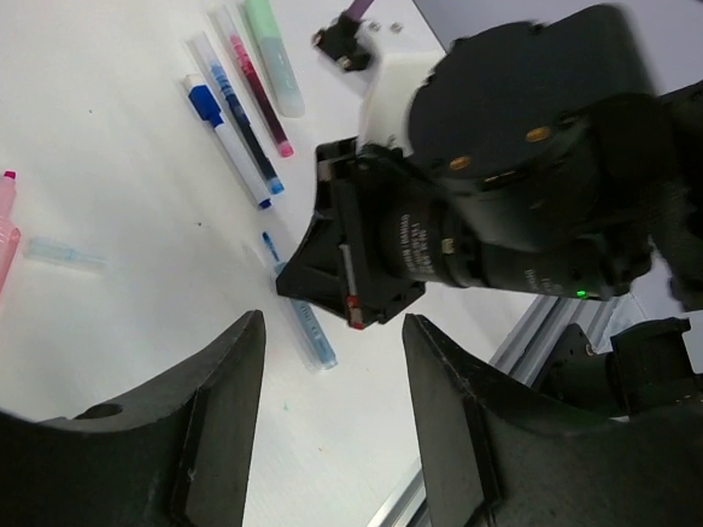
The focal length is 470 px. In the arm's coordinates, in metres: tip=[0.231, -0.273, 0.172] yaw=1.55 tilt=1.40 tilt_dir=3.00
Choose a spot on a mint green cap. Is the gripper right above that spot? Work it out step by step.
Mint green cap: at (259, 12)
Where the gripper would land: (174, 411)
Gap right in the picture ≈ 0.004 m
Gap up in the picture ≈ 0.342 m
Picture right, in the arm's axes = (cos(yaw), sin(yaw)) = (cos(1.55), sin(1.55)) = (0.021, 1.000)
Picture up, in the arm's axes = (-sin(yaw), cos(yaw)) = (-1.000, 0.021)
Move = gap right * picture right + gap up * picture up = 0.004 * (0.021, 1.000) + 0.342 * (-1.000, 0.021) = (-0.342, 0.011) m
Target = tip + move = (0.231, -0.273) + (-0.342, 0.011) = (-0.111, -0.262) m
Distance to move = sqrt((-0.342)^2 + 0.011^2) = 0.342 m
Lined up (within 0.02 m)? 0.342 >= 0.02, so no
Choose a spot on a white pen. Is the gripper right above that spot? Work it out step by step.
White pen: at (200, 94)
Where the gripper would land: (174, 411)
Gap right in the picture ≈ -0.027 m (measured in the arm's xy plane; from this camera angle, the point appears right of the landing spot)
Gap up in the picture ≈ 0.224 m
Picture right, in the arm's axes = (cos(yaw), sin(yaw)) = (cos(1.55), sin(1.55)) = (0.021, 1.000)
Picture up, in the arm's axes = (-sin(yaw), cos(yaw)) = (-1.000, 0.021)
Move = gap right * picture right + gap up * picture up = -0.027 * (0.021, 1.000) + 0.224 * (-1.000, 0.021) = (-0.225, -0.022) m
Target = tip + move = (0.231, -0.273) + (-0.225, -0.022) = (0.006, -0.295) m
Distance to move = sqrt((-0.225)^2 + (-0.022)^2) = 0.226 m
Lined up (within 0.02 m)? 0.226 >= 0.02, so no
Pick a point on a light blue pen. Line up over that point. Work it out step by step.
Light blue pen: at (203, 45)
Where the gripper would land: (174, 411)
Gap right in the picture ≈ -0.033 m (measured in the arm's xy plane; from this camera angle, the point appears right of the landing spot)
Gap up in the picture ≈ 0.283 m
Picture right, in the arm's axes = (cos(yaw), sin(yaw)) = (cos(1.55), sin(1.55)) = (0.021, 1.000)
Picture up, in the arm's axes = (-sin(yaw), cos(yaw)) = (-1.000, 0.021)
Move = gap right * picture right + gap up * picture up = -0.033 * (0.021, 1.000) + 0.283 * (-1.000, 0.021) = (-0.284, -0.027) m
Target = tip + move = (0.231, -0.273) + (-0.284, -0.027) = (-0.053, -0.300) m
Distance to move = sqrt((-0.284)^2 + (-0.027)^2) = 0.285 m
Already lined up (within 0.02 m)? 0.285 >= 0.02, so no
